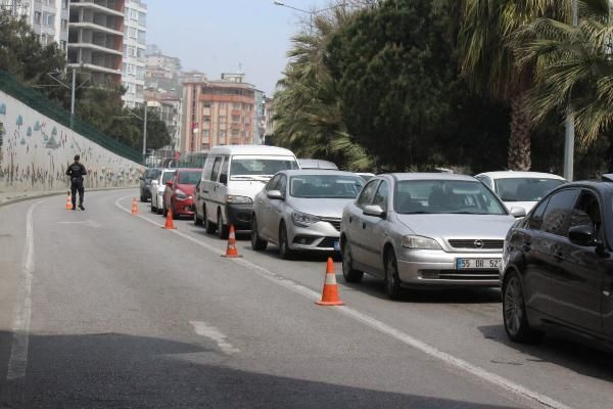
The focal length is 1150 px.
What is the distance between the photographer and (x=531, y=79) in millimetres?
30859

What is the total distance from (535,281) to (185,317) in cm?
387

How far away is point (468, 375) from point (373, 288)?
6.71 meters

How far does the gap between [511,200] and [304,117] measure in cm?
3012

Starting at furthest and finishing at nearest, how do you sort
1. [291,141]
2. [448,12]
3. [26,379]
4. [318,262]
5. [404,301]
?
[291,141], [448,12], [318,262], [404,301], [26,379]

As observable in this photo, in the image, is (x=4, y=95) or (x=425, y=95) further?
(x=4, y=95)

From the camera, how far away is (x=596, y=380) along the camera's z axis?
28.0 feet

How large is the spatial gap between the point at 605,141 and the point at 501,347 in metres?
24.9

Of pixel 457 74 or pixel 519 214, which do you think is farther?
pixel 457 74

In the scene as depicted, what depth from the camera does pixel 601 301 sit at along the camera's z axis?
8484 millimetres

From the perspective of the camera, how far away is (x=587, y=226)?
349 inches

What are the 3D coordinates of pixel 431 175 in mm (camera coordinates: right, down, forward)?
(1663, -387, 15234)

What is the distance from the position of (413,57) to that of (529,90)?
29.1 ft

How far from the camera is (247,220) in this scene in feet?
80.5

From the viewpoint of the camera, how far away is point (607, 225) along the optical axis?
29.1 ft

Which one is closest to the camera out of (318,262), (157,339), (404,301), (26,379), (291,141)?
(26,379)

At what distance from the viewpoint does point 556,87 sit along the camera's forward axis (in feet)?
69.4

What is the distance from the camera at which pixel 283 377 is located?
27.5ft

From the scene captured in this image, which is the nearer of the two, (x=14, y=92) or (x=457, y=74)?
(x=457, y=74)

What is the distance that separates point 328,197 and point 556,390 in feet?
40.5

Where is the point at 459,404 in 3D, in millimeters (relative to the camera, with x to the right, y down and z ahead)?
(993, 1298, 7453)

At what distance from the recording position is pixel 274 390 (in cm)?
790

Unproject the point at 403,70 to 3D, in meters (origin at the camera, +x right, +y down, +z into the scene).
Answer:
(3.09, -4.30, 36.69)
